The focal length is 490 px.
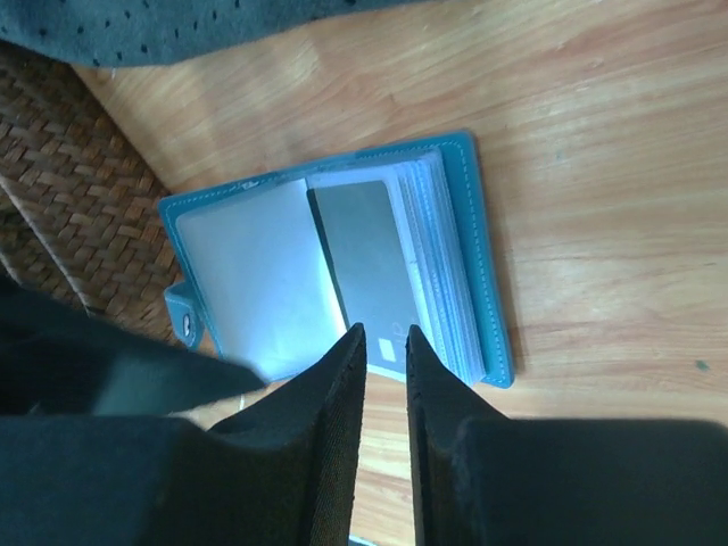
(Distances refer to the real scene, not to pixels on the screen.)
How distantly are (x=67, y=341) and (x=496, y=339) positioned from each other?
145mm

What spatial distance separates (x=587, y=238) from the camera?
0.516ft

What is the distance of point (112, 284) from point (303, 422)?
247 millimetres

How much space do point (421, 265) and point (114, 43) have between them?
0.734ft

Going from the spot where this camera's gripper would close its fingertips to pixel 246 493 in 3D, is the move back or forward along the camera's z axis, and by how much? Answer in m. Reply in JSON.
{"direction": "back", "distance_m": 0.101}

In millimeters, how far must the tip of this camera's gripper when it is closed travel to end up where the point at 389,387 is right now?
118

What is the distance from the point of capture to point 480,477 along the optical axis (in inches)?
1.22

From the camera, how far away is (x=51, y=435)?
0.035 meters

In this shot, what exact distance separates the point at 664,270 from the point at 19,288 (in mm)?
198

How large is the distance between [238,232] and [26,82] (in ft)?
0.760

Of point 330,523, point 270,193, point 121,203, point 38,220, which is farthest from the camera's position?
point 121,203

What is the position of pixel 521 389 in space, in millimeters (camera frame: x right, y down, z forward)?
(66, 49, 201)

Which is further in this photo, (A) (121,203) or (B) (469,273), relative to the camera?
(A) (121,203)

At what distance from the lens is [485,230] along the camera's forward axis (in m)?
0.177

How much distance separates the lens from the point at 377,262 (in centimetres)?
20.0

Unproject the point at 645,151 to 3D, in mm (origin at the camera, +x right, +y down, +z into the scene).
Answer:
(83, -35, 136)

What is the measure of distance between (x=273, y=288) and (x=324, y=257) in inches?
1.06

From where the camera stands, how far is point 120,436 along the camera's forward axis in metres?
0.035

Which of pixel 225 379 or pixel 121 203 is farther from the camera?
pixel 121 203

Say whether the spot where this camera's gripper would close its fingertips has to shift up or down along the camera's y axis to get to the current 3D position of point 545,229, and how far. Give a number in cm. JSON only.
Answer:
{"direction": "up", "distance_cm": 3.4}

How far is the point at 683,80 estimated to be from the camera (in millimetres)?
123

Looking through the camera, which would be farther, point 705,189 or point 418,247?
point 418,247

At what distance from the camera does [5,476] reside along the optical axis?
0.033 m

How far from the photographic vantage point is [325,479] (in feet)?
0.239

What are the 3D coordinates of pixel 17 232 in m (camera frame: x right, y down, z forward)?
(-0.252, -0.030, 0.377)

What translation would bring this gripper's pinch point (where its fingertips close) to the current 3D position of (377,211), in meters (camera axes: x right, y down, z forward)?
(-0.001, -0.043, 0.039)

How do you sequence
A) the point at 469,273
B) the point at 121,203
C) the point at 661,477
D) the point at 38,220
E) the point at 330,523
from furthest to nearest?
the point at 121,203, the point at 38,220, the point at 469,273, the point at 330,523, the point at 661,477
